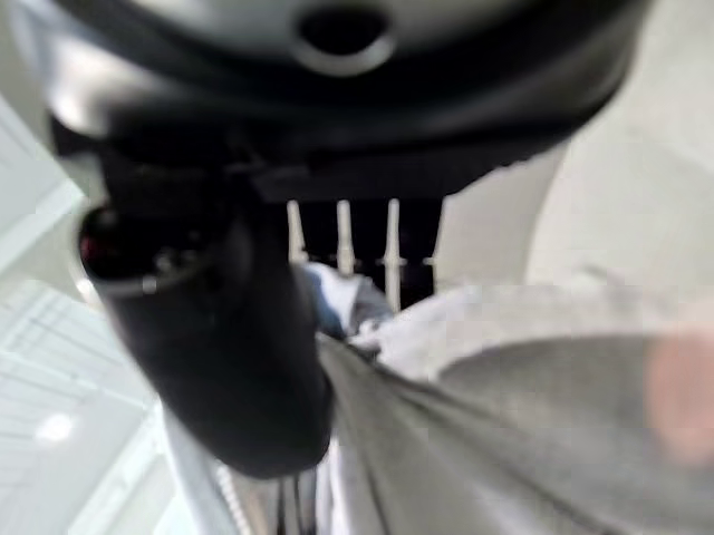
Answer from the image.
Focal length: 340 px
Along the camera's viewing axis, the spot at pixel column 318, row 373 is 90 mm out.
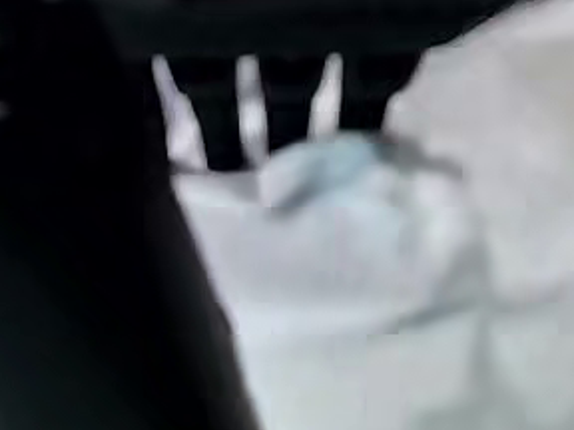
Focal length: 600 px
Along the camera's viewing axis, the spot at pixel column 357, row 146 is 143 mm out.
